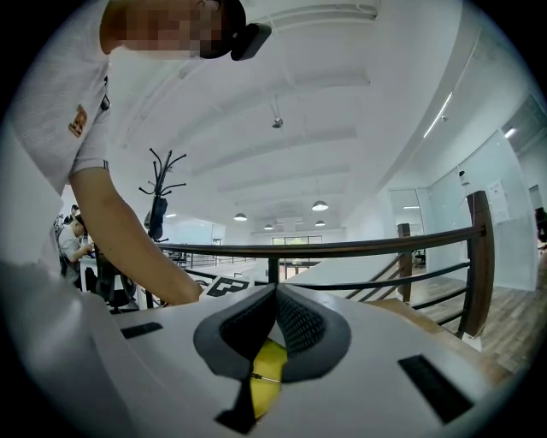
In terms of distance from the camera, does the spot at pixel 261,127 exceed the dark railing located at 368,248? Yep.
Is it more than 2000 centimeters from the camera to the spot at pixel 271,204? Nope.
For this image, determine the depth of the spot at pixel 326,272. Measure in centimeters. That's 222.0 centimeters.
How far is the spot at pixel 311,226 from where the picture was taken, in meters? It's roughly 7.433 meters from the lens.
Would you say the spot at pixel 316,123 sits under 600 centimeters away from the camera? Yep.
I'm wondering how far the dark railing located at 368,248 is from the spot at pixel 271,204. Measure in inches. I'd say 255.7 inches.
